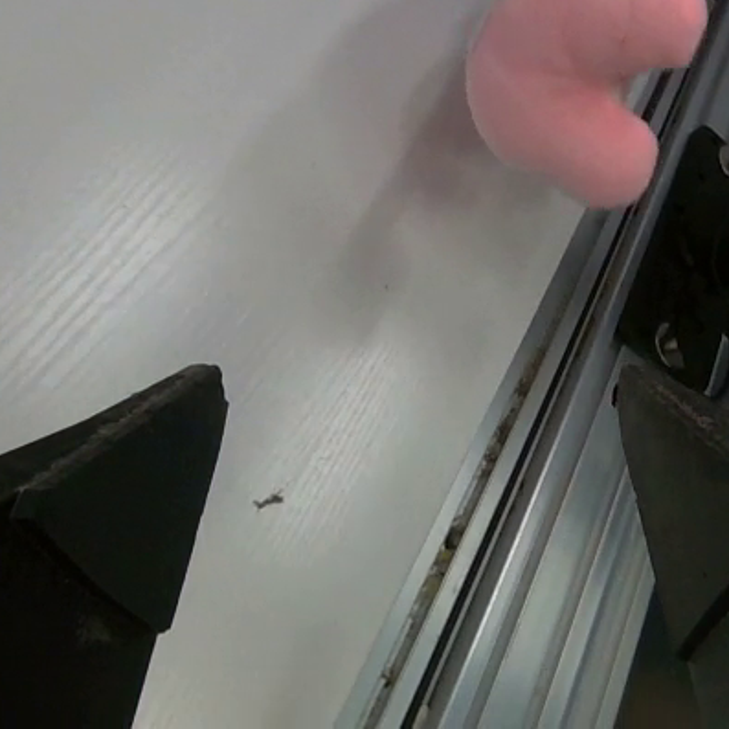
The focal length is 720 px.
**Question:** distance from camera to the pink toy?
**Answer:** 222 mm

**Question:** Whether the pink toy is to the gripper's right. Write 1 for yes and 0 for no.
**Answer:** 1

